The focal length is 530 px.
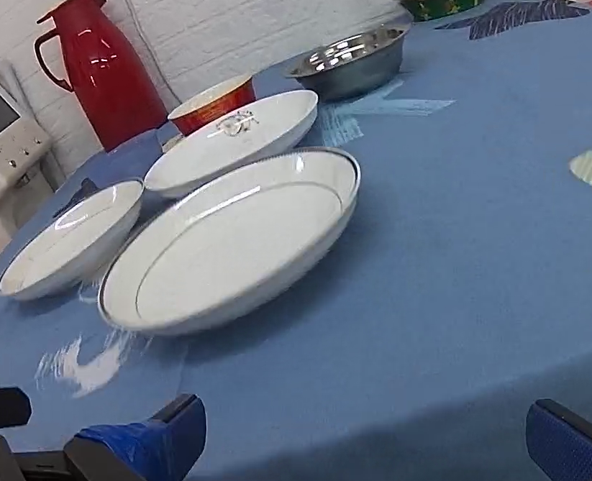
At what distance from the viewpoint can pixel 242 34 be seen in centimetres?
94.8

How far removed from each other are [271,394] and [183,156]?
37.1 centimetres

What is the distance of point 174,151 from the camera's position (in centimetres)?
55.0

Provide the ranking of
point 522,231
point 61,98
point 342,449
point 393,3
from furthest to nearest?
point 61,98 > point 393,3 > point 522,231 > point 342,449

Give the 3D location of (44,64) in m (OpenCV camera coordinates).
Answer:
(-0.465, -0.321, 0.869)

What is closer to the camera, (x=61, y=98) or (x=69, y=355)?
(x=69, y=355)

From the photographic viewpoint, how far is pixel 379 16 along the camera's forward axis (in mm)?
925

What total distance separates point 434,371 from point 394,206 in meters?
0.138

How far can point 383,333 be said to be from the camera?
22.7cm

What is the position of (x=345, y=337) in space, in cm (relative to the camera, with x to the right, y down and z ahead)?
(2.2, 4.3, 23.6)

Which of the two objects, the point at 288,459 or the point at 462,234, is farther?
the point at 462,234

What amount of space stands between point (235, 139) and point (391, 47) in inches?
7.35

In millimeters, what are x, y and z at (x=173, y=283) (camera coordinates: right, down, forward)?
(-78, 27, 337)

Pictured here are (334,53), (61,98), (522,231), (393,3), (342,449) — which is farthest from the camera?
(61,98)

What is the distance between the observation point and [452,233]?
0.268 metres

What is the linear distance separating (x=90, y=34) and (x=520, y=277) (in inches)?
34.64

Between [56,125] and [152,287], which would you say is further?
[56,125]

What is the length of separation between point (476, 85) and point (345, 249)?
23.9 cm

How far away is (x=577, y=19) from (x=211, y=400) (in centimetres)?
55.8

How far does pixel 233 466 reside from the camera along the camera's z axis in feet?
0.652

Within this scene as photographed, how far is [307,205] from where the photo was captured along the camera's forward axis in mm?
343

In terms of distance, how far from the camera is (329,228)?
265mm

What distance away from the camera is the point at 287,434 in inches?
7.92
